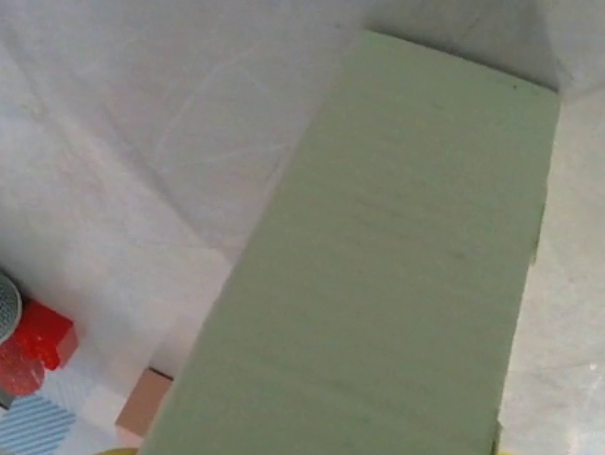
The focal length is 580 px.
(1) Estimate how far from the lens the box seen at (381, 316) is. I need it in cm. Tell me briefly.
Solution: The box seen at (381, 316) has a depth from the camera of 8.2 cm.
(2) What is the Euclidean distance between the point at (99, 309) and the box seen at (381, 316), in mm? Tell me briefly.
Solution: The point at (99, 309) and the box seen at (381, 316) sit about 279 mm from each other.
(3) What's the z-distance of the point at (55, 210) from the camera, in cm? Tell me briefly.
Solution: From the lens, the point at (55, 210) is about 24.2 cm away.
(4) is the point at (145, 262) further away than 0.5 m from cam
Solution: no
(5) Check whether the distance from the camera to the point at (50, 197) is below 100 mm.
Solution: no
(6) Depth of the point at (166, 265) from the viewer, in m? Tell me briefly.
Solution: From the viewpoint of this photo, the point at (166, 265) is 0.241 m away.
